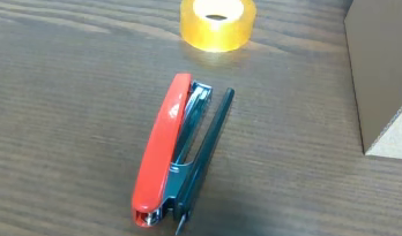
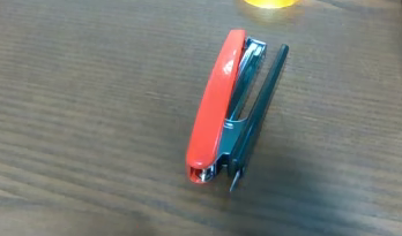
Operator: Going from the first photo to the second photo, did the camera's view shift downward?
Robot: yes
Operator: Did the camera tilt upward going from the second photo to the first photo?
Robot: yes
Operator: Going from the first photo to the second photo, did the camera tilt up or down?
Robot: down
